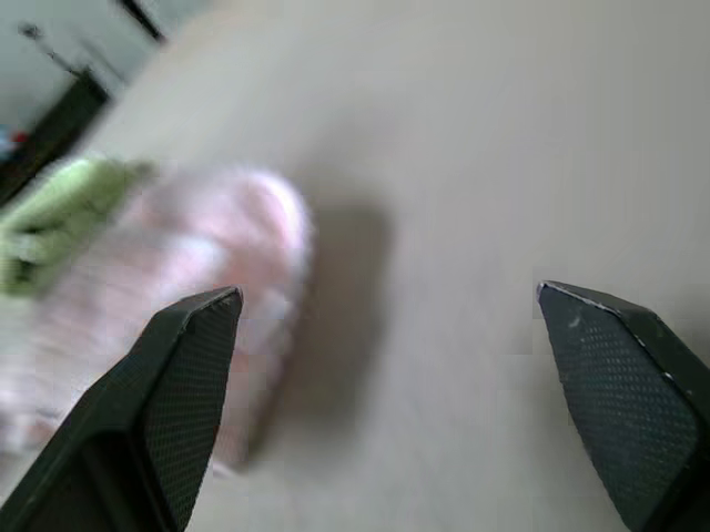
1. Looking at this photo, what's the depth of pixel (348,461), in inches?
5.5 in.
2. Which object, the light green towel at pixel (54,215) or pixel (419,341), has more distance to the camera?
The light green towel at pixel (54,215).
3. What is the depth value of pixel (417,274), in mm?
170 mm.
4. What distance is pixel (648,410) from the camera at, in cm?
6.4 cm.
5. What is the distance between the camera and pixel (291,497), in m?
0.144 m.
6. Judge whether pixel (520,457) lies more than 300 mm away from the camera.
Nope.
